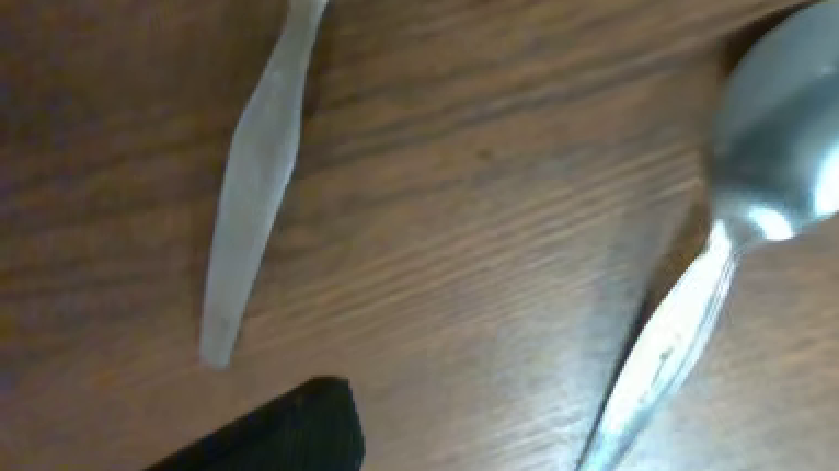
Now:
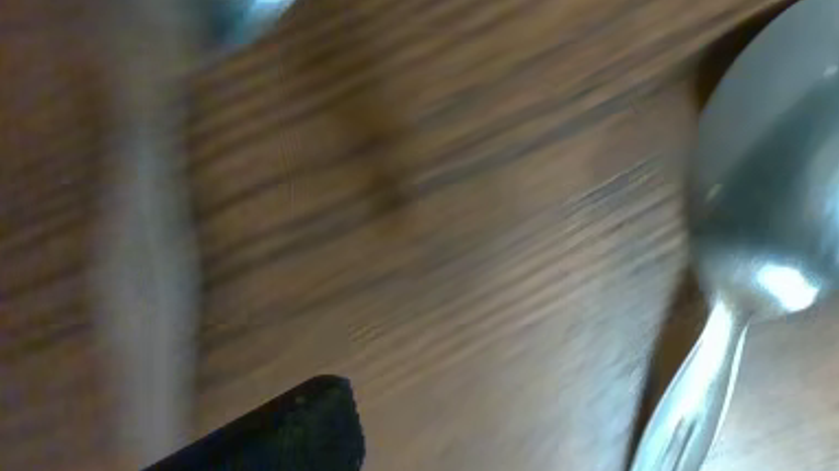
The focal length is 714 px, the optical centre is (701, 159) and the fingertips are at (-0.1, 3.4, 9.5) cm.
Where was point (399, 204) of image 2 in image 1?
[473, 123]
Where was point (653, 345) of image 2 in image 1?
[655, 268]
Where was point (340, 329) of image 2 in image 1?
[402, 224]
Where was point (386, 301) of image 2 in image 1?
[446, 203]
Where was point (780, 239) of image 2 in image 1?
[774, 190]
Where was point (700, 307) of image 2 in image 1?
[700, 242]
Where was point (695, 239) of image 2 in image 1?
[708, 180]
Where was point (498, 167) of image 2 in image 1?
[561, 102]
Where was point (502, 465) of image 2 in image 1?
[512, 362]
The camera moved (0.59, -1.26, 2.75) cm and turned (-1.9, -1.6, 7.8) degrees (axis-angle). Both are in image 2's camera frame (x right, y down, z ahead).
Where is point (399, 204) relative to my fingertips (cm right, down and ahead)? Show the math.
Match in image 1: (473, 123)
Lens distortion: small
Corrected for the turn = (473, 123) rotated by (1.9, 1.6, -7.8) degrees = (490, 129)
Parallax in x = 490 - 399 = 91 px
Pixels from centre = 490 - 701 = -211 px
Depth = (focal length * move right - pixels from centre * move ahead) / parallax = (714 * 0.59 - (-211) * 2.75) / 91 = (421.26 - (-580.25)) / 91 = 1001.51 / 91 = 11.0 cm
Right of the camera = (x - centre x) * depth / focal length = (399 - 701) * 11.0 / 714 = -4.7 cm
Down from the camera = (y - centre y) * depth / focal length = (204 - 159) * 11.0 / 714 = 0.7 cm
Offset = (right, down, depth) - fingertips = (-4.7, 0.7, 11.0) - (-0.1, 3.4, 9.5) = (-4.6, -2.7, 1.5) cm
Between the fingers? no
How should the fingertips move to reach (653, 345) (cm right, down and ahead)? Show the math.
Match in image 1: (655, 268)
Lens distortion: small
Corrected for the turn = (655, 268) rotated by (1.9, 1.6, -7.8) degrees = (689, 248)
Parallax in y = 248 - 345 = -97 px
Pixels from centre = 248 - 159 = 89 px
Depth = (focal length * move down - pixels from centre * move ahead) / parallax = (714 * (-1.26) - 89 * 2.75) / (-97) = (-899.64 - 244.75) / (-97) = -1144.39 / (-97) = 11.8 cm
Right of the camera = (x - centre x) * depth / focal length = (653 - 701) * 11.8 / 714 = -0.8 cm
Down from the camera = (y - centre y) * depth / focal length = (345 - 159) * 11.8 / 714 = 3.1 cm
Offset = (right, down, depth) - fingertips = (-0.8, 3.1, 11.8) - (-0.1, 3.4, 9.5) = (-0.7, -0.3, 2.3) cm
Between the fingers? no
